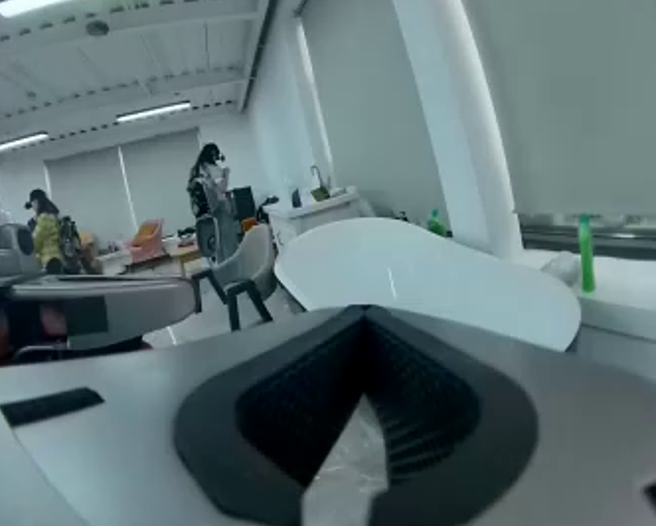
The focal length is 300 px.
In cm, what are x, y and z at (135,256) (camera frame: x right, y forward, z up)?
(-328.8, 487.3, -4.7)

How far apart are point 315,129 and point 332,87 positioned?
18.94 inches

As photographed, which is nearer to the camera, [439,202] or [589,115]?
[589,115]

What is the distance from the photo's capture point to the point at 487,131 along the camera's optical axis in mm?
939

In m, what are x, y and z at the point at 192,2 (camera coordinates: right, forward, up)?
(-1.346, 1.947, 2.232)

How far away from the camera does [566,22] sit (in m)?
0.517

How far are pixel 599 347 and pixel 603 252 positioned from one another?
391mm

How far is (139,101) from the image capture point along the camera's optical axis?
360.7cm

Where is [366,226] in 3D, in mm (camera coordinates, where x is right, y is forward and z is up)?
(203, 1585, 189)

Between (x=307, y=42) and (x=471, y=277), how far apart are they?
7.815 ft

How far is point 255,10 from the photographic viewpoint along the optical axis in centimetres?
214.1

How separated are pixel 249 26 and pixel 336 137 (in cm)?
196.3

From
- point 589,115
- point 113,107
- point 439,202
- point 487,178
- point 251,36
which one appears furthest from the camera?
point 113,107

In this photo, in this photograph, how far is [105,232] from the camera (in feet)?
16.176

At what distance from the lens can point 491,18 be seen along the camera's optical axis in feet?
2.363

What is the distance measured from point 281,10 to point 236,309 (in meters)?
2.562

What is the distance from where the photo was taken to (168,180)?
5.000 m

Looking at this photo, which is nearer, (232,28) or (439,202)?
(439,202)

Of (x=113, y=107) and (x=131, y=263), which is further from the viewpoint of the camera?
(x=131, y=263)

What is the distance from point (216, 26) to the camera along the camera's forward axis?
99.62 inches

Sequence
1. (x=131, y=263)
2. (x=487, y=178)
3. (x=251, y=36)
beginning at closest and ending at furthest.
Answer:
(x=487, y=178), (x=251, y=36), (x=131, y=263)

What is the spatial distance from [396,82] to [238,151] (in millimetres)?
4330

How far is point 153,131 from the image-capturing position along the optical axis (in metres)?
4.609
